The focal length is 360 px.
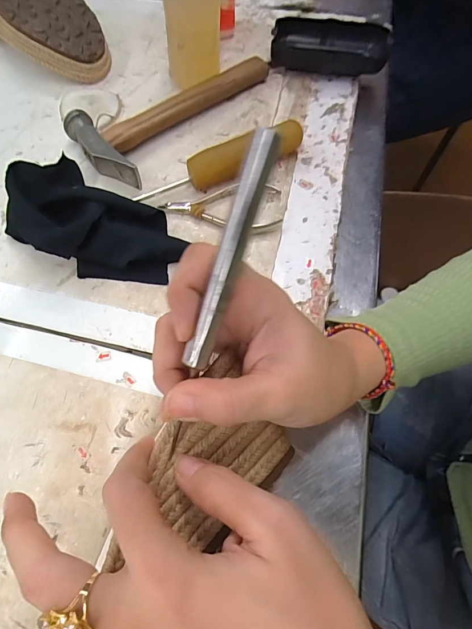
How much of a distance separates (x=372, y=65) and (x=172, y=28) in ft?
0.636

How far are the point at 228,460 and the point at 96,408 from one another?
0.341 feet

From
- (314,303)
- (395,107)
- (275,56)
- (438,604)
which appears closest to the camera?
(314,303)

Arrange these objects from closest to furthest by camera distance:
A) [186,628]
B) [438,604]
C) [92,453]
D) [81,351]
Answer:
[186,628]
[92,453]
[81,351]
[438,604]

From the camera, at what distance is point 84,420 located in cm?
22.6

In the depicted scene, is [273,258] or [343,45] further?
[343,45]

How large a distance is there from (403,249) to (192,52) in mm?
810

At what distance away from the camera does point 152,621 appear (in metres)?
0.109

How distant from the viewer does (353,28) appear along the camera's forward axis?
0.389m

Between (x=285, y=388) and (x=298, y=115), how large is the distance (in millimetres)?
309

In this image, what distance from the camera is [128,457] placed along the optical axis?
0.497ft

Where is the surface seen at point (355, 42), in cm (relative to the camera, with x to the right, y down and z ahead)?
(11.6, -27.0, 39.1)

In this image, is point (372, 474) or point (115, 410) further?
point (372, 474)

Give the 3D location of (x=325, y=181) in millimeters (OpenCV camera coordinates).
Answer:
(76, -115, 332)

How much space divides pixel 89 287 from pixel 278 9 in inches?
15.39

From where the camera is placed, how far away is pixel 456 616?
0.308 m

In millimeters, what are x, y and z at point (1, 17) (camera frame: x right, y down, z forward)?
(-232, -291, 346)

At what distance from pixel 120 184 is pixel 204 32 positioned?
155 mm

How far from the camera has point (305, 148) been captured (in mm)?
349

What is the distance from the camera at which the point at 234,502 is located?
0.449ft

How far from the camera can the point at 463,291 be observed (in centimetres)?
25.0

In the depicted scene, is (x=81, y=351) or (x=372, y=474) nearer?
(x=81, y=351)

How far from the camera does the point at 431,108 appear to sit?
800mm
